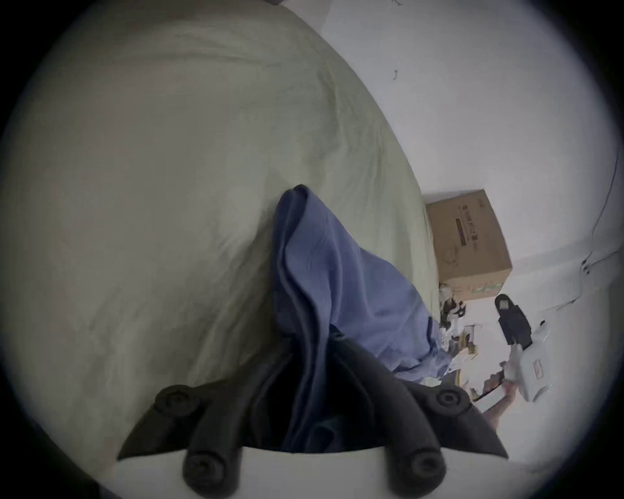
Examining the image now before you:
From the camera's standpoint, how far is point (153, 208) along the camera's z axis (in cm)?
5.5

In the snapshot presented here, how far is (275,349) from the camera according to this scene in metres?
0.08

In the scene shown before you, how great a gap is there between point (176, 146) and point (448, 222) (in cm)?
135.7

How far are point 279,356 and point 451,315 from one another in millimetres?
1156

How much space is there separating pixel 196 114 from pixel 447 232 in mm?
1303

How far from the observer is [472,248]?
32.51 inches

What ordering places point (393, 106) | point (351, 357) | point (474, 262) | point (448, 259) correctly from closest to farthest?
point (351, 357), point (393, 106), point (474, 262), point (448, 259)

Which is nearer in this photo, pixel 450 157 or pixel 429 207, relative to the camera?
pixel 450 157

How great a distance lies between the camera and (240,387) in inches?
2.08

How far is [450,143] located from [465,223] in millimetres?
512

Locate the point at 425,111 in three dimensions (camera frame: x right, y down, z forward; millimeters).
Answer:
(557, -681, 624)

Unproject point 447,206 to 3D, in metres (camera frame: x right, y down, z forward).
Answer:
(0.947, -0.313, 1.056)

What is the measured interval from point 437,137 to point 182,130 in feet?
3.70

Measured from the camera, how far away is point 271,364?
0.07 metres

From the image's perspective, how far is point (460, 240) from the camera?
35.44 inches

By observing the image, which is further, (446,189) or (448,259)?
(446,189)

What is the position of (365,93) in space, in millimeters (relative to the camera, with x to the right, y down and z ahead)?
(195, -584, 503)

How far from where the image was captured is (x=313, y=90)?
0.18 meters

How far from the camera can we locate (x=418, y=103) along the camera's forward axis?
600mm

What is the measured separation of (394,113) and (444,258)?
2.821ft

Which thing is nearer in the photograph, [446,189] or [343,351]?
[343,351]

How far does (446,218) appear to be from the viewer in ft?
3.36

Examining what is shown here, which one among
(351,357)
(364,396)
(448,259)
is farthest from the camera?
(448,259)
